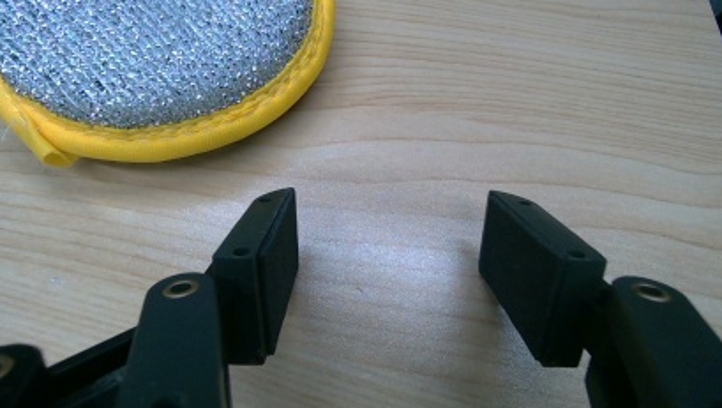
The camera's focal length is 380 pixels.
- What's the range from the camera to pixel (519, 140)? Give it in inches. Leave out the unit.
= 5.3
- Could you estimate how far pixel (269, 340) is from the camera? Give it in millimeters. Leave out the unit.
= 73
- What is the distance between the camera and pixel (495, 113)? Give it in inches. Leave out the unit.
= 5.5
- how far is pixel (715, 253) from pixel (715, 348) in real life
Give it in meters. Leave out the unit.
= 0.084
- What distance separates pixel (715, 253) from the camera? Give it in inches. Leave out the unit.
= 4.5
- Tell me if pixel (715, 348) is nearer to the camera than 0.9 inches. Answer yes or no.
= no
